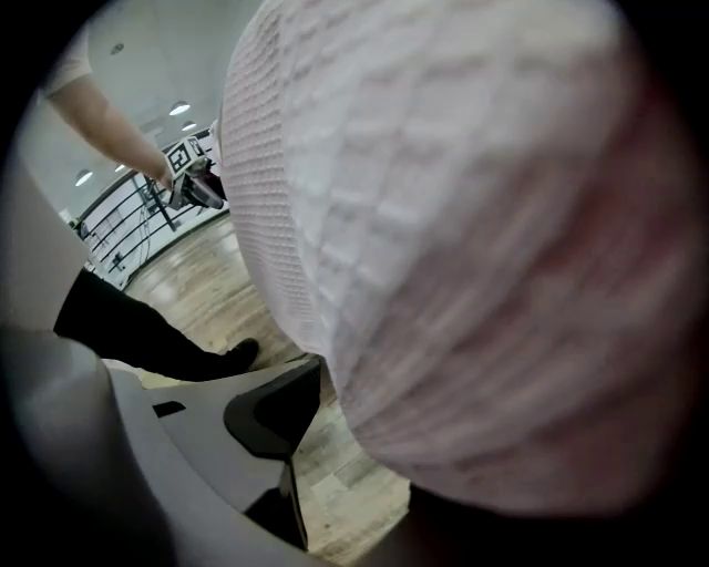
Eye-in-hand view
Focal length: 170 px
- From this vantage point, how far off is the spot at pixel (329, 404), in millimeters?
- about 537 millimeters
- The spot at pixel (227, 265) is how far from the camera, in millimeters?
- about 1041 millimeters
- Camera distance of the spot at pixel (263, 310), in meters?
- about 0.807 meters
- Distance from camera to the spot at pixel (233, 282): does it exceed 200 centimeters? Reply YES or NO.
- NO
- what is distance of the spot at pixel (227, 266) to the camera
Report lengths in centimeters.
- about 103.3 centimeters
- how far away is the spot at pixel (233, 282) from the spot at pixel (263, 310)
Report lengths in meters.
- about 0.368 meters
